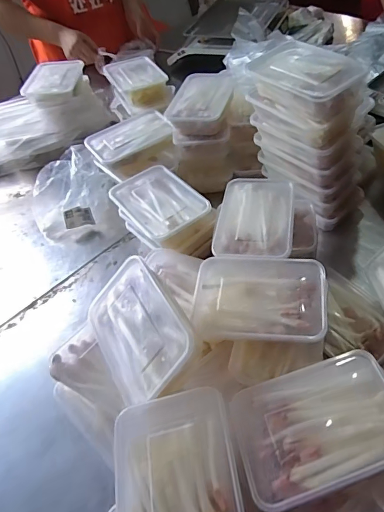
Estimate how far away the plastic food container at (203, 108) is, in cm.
77.9
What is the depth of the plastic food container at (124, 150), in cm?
79.6
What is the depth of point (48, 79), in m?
0.86
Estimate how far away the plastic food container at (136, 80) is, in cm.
88.0
